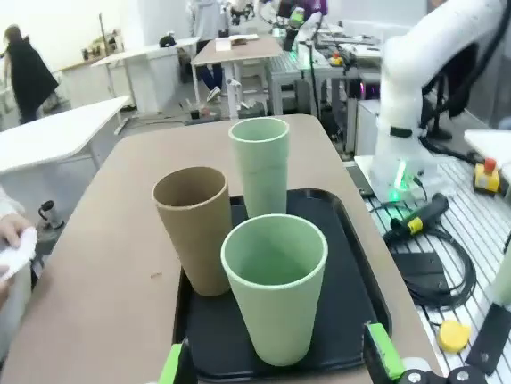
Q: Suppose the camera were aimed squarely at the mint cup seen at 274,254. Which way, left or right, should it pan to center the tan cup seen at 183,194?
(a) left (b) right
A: (a)
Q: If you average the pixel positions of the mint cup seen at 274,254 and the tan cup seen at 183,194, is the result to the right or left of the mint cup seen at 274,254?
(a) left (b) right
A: (a)
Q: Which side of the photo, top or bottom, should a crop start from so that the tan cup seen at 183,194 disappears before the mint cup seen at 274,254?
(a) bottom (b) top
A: (b)
